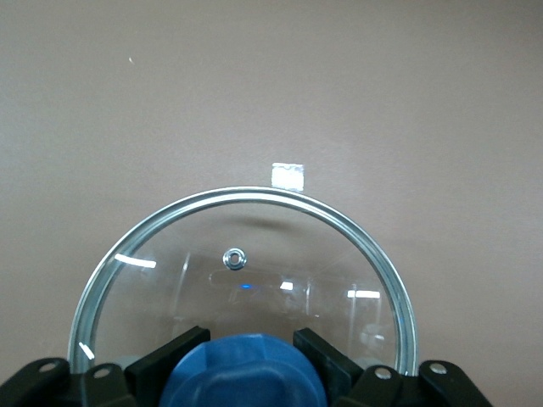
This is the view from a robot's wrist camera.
**Question:** Depth of the spot at <113, 295> from the viewer? (in cm) Roughly is fine. Reply in plain English.
**Answer:** Looking through the camera, the spot at <113, 295> is about 25 centimetres away.

**Question:** What's the range from the camera to the spot at <273, 119>? (in cm) Roughly is fine. Reply in plain English.
**Answer:** The distance between the lens and the spot at <273, 119> is 26 centimetres.

**Question:** i need the depth for the spot at <125, 142>
(in cm) Roughly is fine. Reply in plain English.
**Answer:** The distance from the camera to the spot at <125, 142> is 26 centimetres.

**Question:** Tell me the distance between the camera and the spot at <462, 265>. (in cm) Roughly is fine. Reply in plain English.
**Answer:** The camera is separated from the spot at <462, 265> by 26 centimetres.

**Question:** Is it the case that the spot at <220, 65> lies farther from the camera than the spot at <52, 367>? Write 1 for yes and 0 for no.
**Answer:** 1

